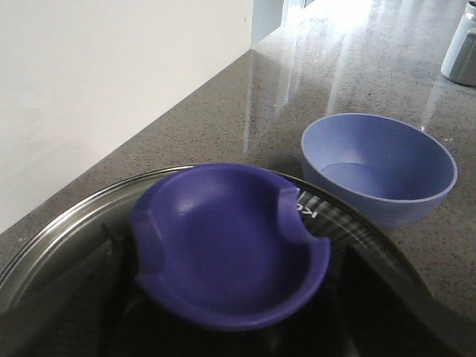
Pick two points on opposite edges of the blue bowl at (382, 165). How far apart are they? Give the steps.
Real size: about 14.5 cm
Opposite edges: (312, 123), (439, 202)
Size in the image = sqrt((439 - 312)^2 + (202 - 123)^2) = 150 px
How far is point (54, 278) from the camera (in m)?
0.15
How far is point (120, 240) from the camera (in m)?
0.12
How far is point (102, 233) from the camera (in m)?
0.17
